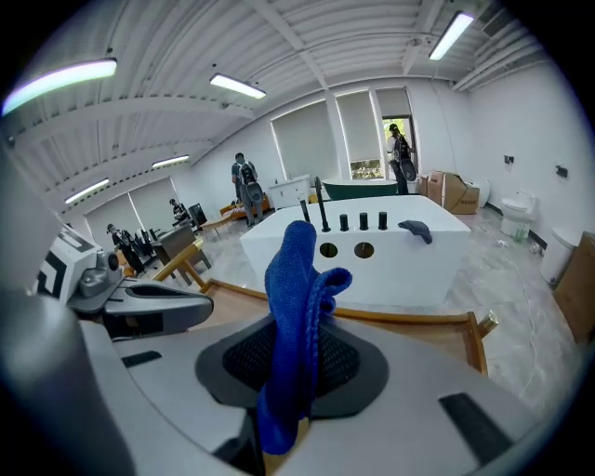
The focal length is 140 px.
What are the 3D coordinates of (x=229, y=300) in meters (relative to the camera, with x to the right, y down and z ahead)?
(-0.171, 0.143, 0.339)

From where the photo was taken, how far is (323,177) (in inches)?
134.56

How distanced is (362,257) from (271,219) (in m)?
0.857

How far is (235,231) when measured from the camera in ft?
11.180

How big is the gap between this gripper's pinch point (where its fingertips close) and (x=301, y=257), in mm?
46

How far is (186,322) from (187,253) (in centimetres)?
34.2

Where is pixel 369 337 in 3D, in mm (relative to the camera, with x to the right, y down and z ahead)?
(40, 48, 62)

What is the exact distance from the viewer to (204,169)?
424.5cm

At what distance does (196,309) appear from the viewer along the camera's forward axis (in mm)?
117

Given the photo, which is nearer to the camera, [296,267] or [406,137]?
[296,267]

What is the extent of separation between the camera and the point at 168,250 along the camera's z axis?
4.751 feet

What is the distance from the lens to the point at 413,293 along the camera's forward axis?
70.3 centimetres

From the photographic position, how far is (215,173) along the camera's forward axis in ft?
13.809

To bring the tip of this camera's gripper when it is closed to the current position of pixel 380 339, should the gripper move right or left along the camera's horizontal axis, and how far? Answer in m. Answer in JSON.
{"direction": "right", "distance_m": 0.051}

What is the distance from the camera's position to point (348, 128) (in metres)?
2.570

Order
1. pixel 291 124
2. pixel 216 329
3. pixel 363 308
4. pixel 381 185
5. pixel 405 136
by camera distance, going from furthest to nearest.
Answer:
pixel 291 124 → pixel 405 136 → pixel 381 185 → pixel 363 308 → pixel 216 329

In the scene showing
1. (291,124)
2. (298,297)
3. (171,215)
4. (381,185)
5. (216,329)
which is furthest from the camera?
(171,215)

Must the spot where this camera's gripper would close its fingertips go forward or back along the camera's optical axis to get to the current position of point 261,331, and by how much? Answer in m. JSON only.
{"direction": "back", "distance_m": 0.027}

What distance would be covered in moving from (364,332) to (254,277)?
5.413 ft

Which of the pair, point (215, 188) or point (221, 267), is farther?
point (215, 188)

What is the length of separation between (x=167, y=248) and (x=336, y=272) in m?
2.111

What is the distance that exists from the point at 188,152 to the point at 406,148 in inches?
218.14

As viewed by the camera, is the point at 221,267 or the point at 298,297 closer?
the point at 298,297

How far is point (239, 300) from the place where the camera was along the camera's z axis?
0.329 metres

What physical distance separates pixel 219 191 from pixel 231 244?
3010 millimetres

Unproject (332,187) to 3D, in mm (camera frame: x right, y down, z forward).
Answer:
(599, -935, 2100)

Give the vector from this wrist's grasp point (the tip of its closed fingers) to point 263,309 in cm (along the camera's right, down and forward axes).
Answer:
(-6.0, 8.4, 18.3)
